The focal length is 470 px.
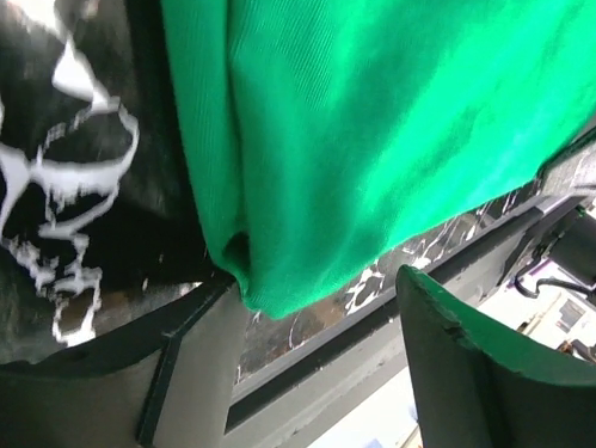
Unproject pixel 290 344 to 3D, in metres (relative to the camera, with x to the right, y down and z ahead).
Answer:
(-0.003, 0.056, 0.219)

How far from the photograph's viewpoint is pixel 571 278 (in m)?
0.48

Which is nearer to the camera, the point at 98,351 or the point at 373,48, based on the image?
the point at 98,351

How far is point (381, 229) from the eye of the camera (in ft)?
0.45

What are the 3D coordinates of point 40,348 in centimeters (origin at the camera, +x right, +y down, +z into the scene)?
(-6.3, 3.0, 11.7)

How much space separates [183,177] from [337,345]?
0.622 feet

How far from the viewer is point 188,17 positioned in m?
0.08

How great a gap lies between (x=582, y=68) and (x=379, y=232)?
0.308ft

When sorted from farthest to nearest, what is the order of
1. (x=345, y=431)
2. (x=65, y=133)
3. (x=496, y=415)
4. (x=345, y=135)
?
(x=345, y=431), (x=345, y=135), (x=65, y=133), (x=496, y=415)

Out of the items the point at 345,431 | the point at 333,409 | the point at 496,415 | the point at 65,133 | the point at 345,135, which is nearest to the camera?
the point at 496,415

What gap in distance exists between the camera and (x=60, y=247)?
0.334 ft

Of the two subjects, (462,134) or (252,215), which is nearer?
(252,215)

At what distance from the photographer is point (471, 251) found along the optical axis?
0.36 metres

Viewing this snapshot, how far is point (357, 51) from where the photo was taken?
10.0 cm

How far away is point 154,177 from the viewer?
106 mm

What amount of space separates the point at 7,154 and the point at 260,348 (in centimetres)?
14.0

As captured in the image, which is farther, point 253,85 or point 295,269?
point 295,269

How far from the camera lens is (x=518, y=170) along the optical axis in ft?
0.56

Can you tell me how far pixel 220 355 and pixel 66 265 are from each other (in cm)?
4.2

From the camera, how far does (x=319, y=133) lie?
0.343ft

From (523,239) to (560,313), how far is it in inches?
44.62

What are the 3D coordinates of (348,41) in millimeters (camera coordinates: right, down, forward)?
(11, -38, 97)
